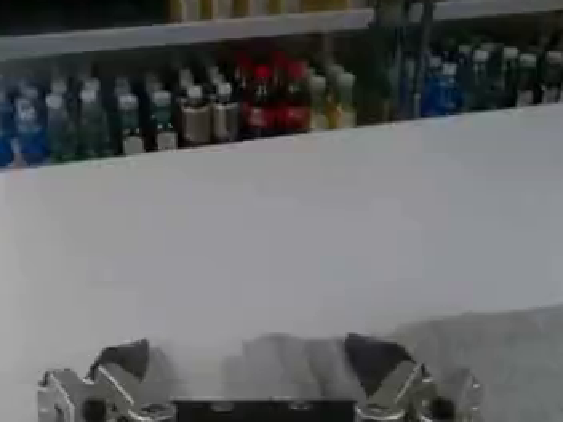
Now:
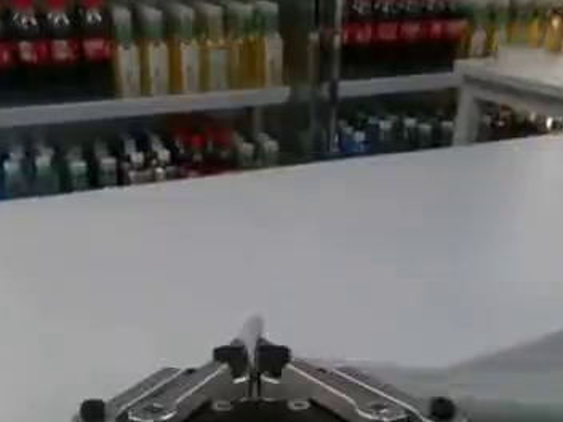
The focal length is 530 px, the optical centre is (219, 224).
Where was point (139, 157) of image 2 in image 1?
[197, 91]
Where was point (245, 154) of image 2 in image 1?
[316, 88]
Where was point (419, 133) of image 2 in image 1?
[522, 66]
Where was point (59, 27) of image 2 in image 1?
out of view
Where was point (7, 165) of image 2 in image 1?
[49, 99]
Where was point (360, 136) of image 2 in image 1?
[450, 68]
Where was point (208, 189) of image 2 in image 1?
[326, 154]
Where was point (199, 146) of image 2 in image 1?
[264, 79]
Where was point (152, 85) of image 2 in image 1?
[214, 6]
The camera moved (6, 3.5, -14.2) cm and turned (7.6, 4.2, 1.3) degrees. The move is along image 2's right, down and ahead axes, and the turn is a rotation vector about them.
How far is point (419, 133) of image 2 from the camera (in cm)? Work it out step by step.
Match in image 1: (522, 66)
Lens distortion: small
With the camera's turn undone = (522, 66) rotated by (-7.6, -4.2, -1.3) degrees = (462, 139)
Parallax in x = 462 - 419 = 43 px
Pixels from centre = 462 - 219 = 243 px
Depth = (focal length × move right - pixels from centre × move ahead) / parallax = (530 × 6 - 243 × (-14.2)) / 43 = (3180 - (-3450.6)) / 43 = 6630.6 / 43 = 154.2 cm
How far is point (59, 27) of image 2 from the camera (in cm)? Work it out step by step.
Match in image 1: out of view, so can't triangulate
Depth by eye ≈ 116.8 cm
